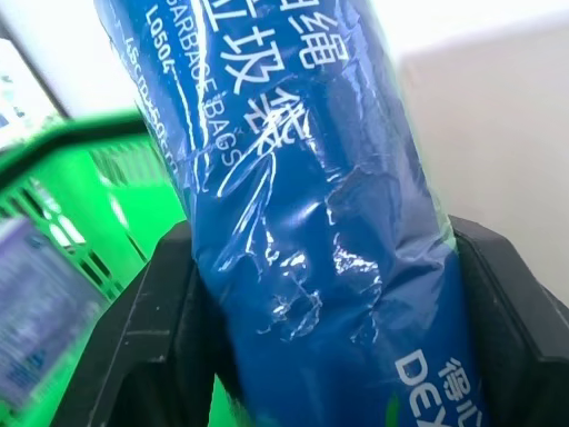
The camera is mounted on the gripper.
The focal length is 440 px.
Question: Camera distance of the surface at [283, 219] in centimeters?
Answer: 6.3 cm.

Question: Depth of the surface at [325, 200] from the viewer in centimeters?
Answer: 6.3 cm.

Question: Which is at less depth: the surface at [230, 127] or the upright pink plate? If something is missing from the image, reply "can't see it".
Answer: can't see it

